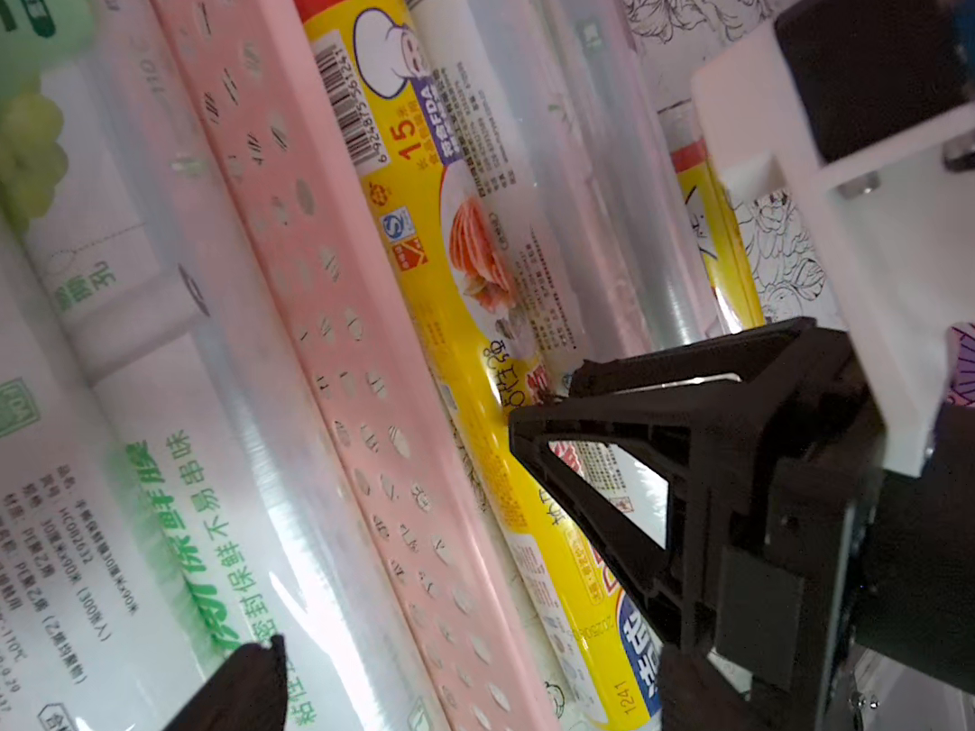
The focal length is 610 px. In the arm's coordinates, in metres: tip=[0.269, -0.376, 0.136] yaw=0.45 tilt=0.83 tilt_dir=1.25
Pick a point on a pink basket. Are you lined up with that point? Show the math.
Pink basket: at (319, 286)
Spot straight below the gripper: (299, 570)
Gap right in the picture: about -0.005 m, ignoring height (the point only appears right of the landing spot because of the viewpoint)
Gap up in the picture: about 0.066 m
Picture right, in the arm's axes = (cos(yaw), sin(yaw)) = (cos(0.45), sin(0.45)) = (0.900, 0.435)
Picture up, in the arm's axes = (-sin(yaw), cos(yaw)) = (-0.435, 0.900)
Move = gap right * picture right + gap up * picture up = -0.005 * (0.900, 0.435) + 0.066 * (-0.435, 0.900) = (-0.033, 0.057) m
New position = tip + move = (0.269, -0.376) + (-0.033, 0.057) = (0.236, -0.319) m
Distance to move = sqrt((-0.033)^2 + 0.057^2) = 0.066 m
Lined up (within 0.02 m)? 0.066 >= 0.02, so no
